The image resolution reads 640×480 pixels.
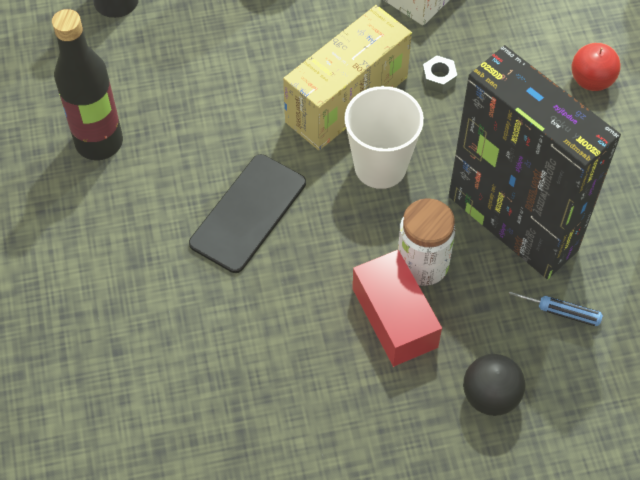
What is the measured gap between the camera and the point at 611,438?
1.376m

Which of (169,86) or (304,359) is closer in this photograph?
(304,359)

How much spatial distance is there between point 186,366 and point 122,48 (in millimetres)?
460

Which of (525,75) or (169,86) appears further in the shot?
(169,86)

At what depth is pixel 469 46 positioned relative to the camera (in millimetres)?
1640

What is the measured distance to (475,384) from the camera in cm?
134.8

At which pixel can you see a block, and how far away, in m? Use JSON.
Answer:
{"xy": [396, 308], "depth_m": 1.397}

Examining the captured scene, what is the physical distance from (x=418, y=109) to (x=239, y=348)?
13.52 inches

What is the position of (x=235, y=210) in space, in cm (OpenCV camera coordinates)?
(-10.1, -3.5, 150.9)

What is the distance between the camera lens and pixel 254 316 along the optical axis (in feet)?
4.754

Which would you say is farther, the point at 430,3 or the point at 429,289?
the point at 430,3

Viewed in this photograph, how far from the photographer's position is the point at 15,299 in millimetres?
1460

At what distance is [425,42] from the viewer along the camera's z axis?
1.643 meters

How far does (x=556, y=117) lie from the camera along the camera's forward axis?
128.7 centimetres

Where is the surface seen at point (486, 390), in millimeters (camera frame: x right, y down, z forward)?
(176, 159, 1340)

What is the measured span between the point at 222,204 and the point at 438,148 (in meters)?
0.276

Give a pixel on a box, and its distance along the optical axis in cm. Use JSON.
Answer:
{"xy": [345, 75], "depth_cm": 150.2}

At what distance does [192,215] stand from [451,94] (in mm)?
365

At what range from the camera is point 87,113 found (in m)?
1.468
